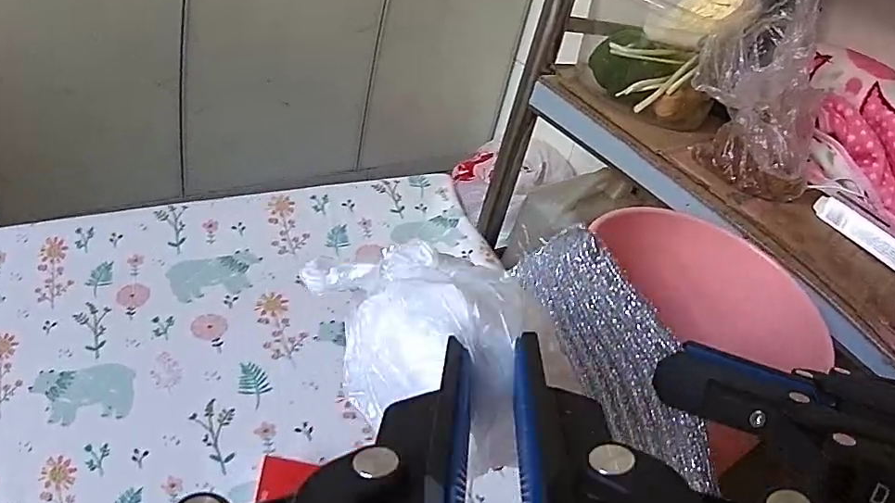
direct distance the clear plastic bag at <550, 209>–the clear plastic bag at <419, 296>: 66 centimeters
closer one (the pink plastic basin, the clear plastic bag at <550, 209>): the pink plastic basin
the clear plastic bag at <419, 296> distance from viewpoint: 13 centimeters
